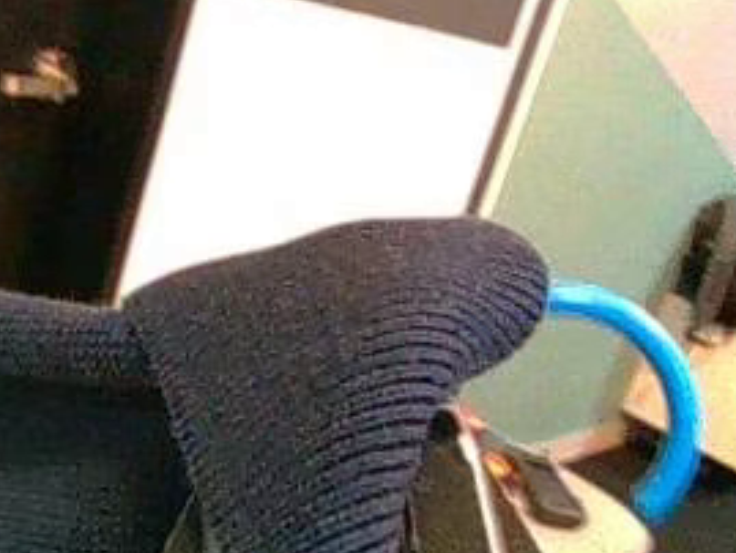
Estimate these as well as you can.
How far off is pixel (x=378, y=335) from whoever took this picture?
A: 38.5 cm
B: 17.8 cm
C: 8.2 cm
C
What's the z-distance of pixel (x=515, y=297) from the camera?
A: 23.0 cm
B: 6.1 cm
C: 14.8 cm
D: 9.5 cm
D
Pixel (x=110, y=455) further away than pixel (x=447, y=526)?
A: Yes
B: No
A
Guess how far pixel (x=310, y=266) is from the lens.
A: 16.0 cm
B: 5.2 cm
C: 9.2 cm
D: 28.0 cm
C
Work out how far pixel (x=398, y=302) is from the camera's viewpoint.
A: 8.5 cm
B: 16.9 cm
A
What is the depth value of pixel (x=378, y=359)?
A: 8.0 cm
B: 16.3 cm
A
